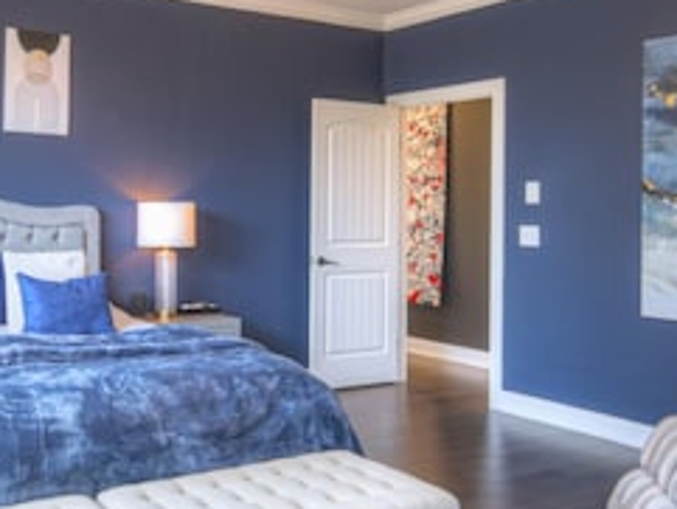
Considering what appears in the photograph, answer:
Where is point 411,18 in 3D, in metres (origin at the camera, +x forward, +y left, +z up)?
(6.11, -0.48, 1.75)

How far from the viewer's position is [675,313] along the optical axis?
4962 millimetres

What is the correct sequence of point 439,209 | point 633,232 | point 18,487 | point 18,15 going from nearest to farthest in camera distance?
point 18,487 → point 18,15 → point 633,232 → point 439,209

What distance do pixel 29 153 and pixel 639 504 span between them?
3432 mm

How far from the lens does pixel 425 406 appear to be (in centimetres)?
574

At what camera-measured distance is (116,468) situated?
256cm

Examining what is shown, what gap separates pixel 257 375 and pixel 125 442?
615 millimetres

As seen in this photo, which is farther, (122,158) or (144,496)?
(122,158)

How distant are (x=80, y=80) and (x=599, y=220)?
126 inches

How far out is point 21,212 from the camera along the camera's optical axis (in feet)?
14.3

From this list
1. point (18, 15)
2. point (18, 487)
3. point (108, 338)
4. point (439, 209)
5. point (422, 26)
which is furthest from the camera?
point (439, 209)

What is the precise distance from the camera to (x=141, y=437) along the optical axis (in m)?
2.64

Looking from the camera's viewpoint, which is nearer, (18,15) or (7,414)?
(7,414)

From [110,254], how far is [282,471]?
8.37 ft

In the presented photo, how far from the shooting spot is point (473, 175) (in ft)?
24.8

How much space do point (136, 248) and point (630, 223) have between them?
2876 millimetres

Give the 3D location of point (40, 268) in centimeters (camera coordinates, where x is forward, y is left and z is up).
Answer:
(397, 157, -8)

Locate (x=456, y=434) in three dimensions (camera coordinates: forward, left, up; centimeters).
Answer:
(509, -61, -104)

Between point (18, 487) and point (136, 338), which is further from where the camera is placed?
point (136, 338)

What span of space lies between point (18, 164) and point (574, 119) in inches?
132

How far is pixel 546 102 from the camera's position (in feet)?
17.8

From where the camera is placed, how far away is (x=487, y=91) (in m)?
5.68

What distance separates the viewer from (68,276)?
403cm
